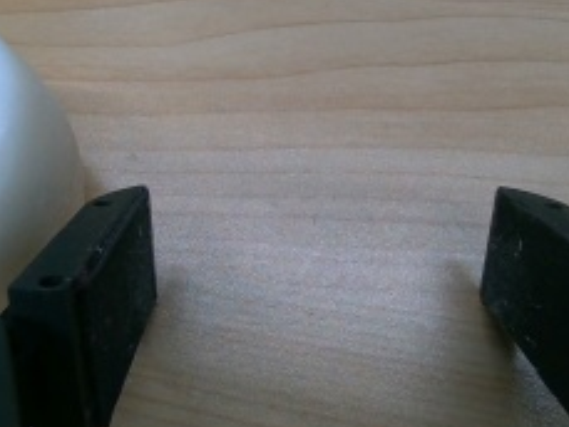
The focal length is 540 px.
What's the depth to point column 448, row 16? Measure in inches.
Roughly 5.7 inches.
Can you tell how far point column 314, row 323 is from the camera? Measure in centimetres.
I'd estimate 10.4 centimetres.
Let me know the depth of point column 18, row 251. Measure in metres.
The depth is 0.079 metres.
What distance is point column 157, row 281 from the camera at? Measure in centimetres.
Around 10.8 centimetres.
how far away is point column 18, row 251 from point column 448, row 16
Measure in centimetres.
roughly 12.0 centimetres
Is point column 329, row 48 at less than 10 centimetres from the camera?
nope
